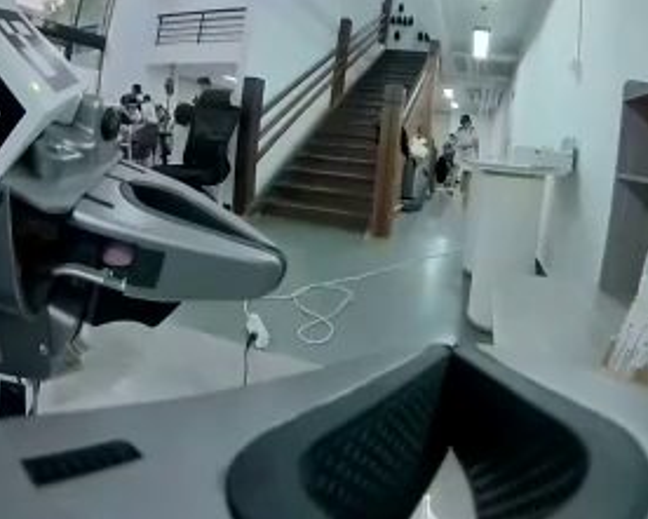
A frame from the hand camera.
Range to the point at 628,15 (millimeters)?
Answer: It's 727 mm away.
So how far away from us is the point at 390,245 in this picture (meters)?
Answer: I'd say 2.832 m.
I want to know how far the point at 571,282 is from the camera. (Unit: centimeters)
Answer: 87.3 cm from the camera.
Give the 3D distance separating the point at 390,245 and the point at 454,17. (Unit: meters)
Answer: They're about 2.921 m apart.
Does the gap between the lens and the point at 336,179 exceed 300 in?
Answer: nope
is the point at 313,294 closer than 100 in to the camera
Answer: yep
